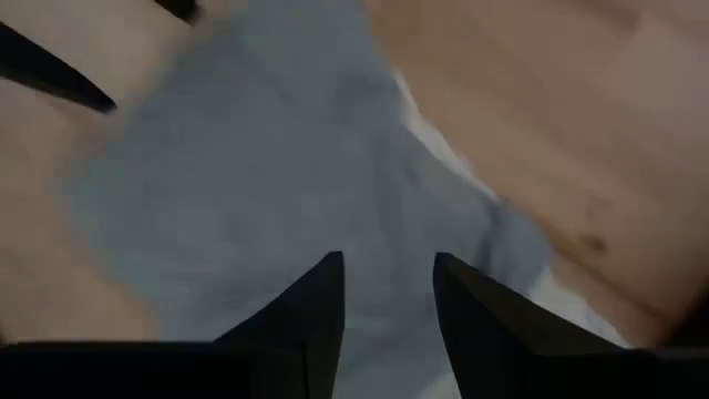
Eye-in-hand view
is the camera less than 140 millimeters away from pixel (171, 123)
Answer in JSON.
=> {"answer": false}
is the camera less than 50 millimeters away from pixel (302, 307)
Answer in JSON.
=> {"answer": false}
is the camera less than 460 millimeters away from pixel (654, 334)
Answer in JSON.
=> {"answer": true}
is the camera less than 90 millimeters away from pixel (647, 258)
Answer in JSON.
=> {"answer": false}
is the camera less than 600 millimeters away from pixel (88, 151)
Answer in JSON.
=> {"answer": true}
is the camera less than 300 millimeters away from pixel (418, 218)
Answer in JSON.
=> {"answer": true}
